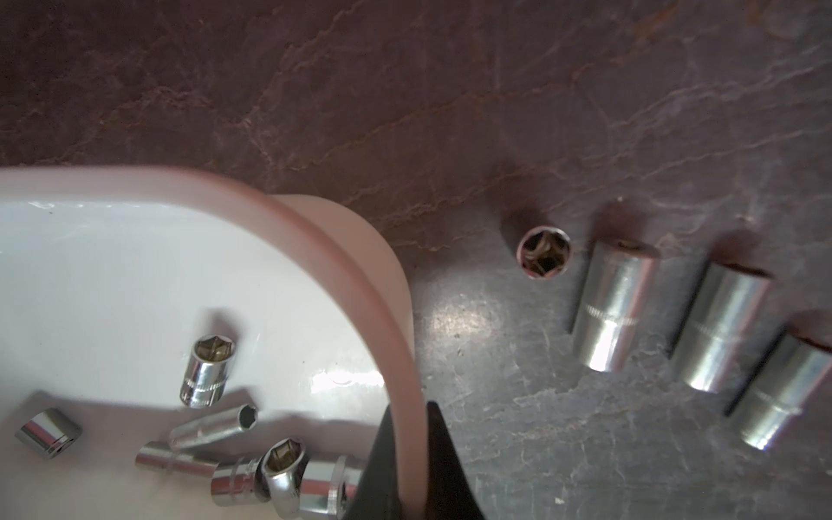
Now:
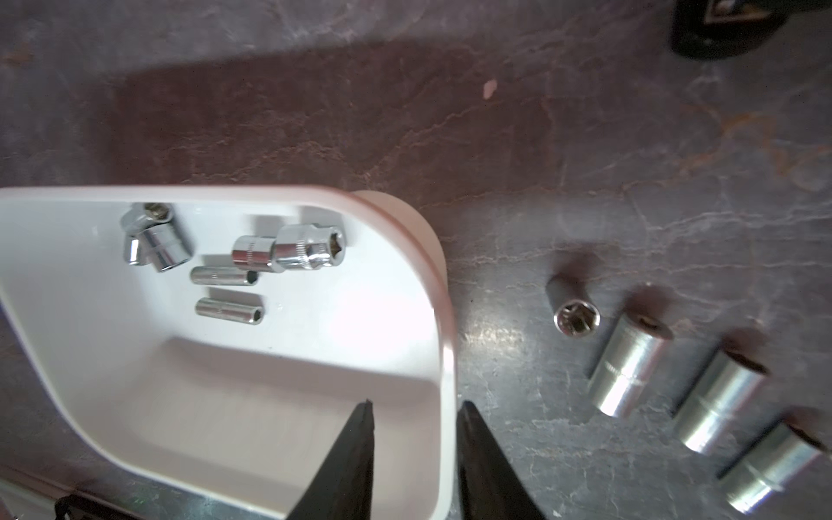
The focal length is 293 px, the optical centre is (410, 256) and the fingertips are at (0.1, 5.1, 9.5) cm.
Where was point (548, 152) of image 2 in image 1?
[473, 44]
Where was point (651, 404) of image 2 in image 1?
[644, 347]
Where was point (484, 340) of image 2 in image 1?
[440, 314]
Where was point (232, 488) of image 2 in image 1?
out of view
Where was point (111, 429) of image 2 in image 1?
out of view
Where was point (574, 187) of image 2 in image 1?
[513, 87]
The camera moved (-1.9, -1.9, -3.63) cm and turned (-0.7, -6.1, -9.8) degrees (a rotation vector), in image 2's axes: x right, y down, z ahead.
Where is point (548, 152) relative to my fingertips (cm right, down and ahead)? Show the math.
In image 1: (473, 44)
Lens distortion: small
With the camera's turn undone = (473, 44) rotated by (0.7, 6.1, 9.8) degrees = (545, 48)
Disparity in y = 48 − 152 = -104 px
Pixels from centre = 48 − 256 = -208 px
Depth = (focal length × move down − pixels from centre × move ahead) ÷ disparity = (293 × (-1.9) − (-208) × (-3.63)) ÷ (-104) = (-556.7 − 755.04) ÷ (-104) = -1311.74 ÷ (-104) = 12.6 cm
Right of the camera ≈ 5.9 cm
Down from the camera ≈ -4.2 cm
Offset = (right, down, depth) − fingertips = (5.9, -4.2, 12.6) − (0.1, 5.1, 9.5) = (5.8, -9.3, 3.1) cm
Between the fingers? no
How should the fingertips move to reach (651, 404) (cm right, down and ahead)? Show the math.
In image 1: (644, 347)
Lens distortion: small
With the camera's turn undone = (644, 347) rotated by (0.7, 6.1, 9.8) degrees = (677, 396)
Disparity in x = 677 − 651 = 26 px
Pixels from centre = 677 − 410 = 267 px
Depth = (focal length × move right − pixels from centre × move ahead) ÷ disparity = (293 × (-1.9) − 267 × (-3.63)) ÷ 26 = (-556.7 − (-969.21)) ÷ 26 = 412.51 ÷ 26 = 15.9 cm
Right of the camera ≈ 13.2 cm
Down from the camera ≈ 7.5 cm
Offset = (right, down, depth) − fingertips = (13.2, 7.5, 15.9) − (0.1, 5.1, 9.5) = (13.1, 2.4, 6.4) cm
Between the fingers? no
